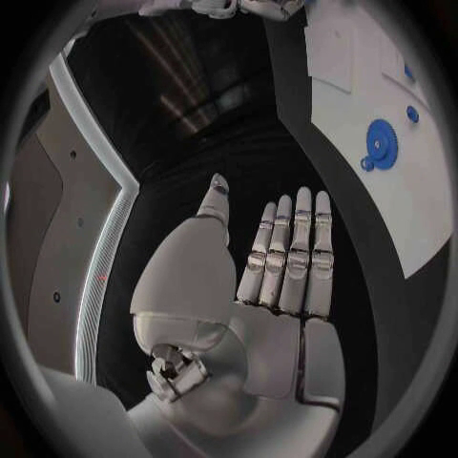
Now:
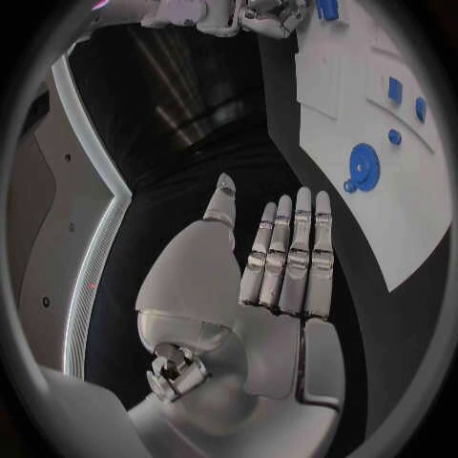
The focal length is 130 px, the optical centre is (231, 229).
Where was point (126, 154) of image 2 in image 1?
[132, 146]
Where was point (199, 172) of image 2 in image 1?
[207, 159]
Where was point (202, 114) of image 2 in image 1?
[207, 99]
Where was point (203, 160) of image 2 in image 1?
[210, 147]
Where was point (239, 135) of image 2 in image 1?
[246, 120]
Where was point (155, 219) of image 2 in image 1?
[163, 209]
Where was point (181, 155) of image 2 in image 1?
[188, 143]
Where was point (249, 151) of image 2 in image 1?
[257, 136]
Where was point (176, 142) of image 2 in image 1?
[181, 130]
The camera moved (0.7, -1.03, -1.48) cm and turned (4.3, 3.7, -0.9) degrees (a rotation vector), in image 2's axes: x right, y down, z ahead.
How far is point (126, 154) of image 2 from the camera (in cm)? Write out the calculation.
In image 1: (132, 146)
Lens distortion: too large to triangulate
Depth by eye ≈ 125.2 cm
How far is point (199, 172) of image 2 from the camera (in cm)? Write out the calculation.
In image 1: (207, 159)
Lens distortion: too large to triangulate
Depth by eye ≈ 132.4 cm
